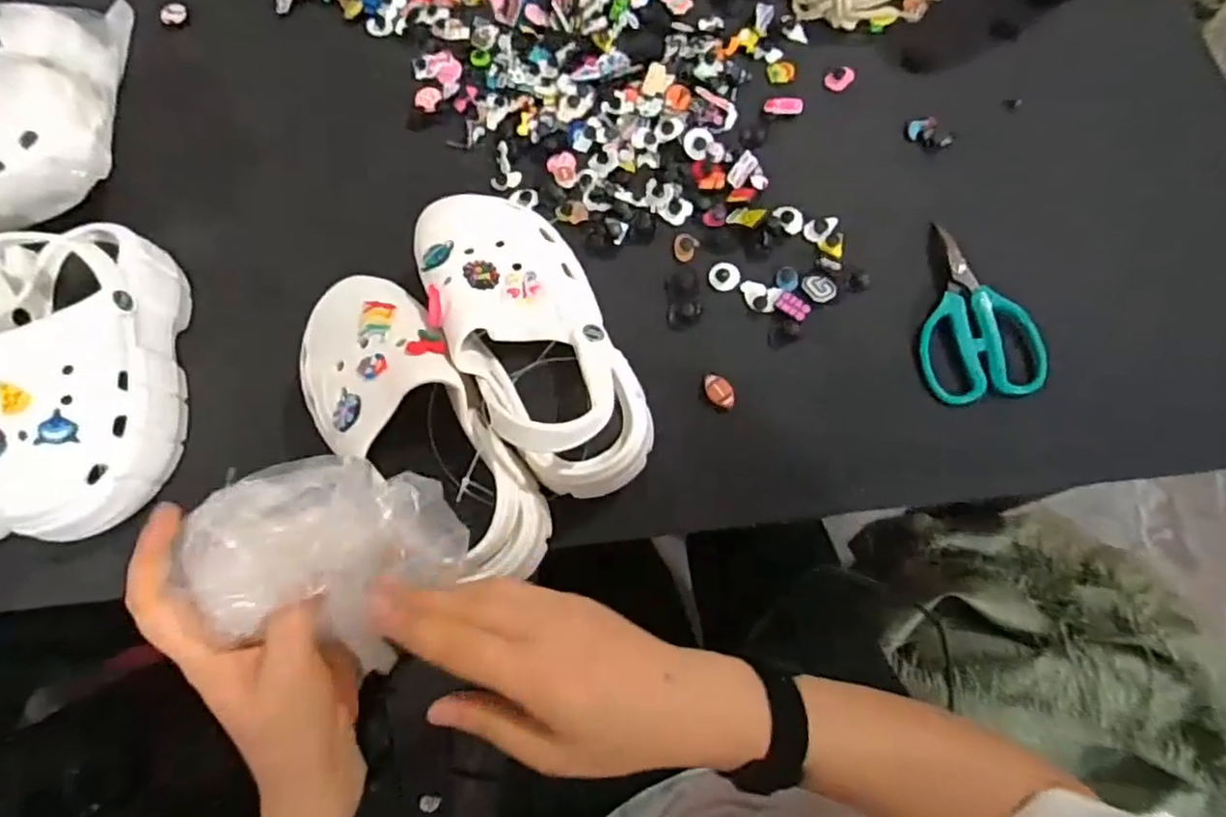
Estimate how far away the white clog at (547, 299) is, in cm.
47.4
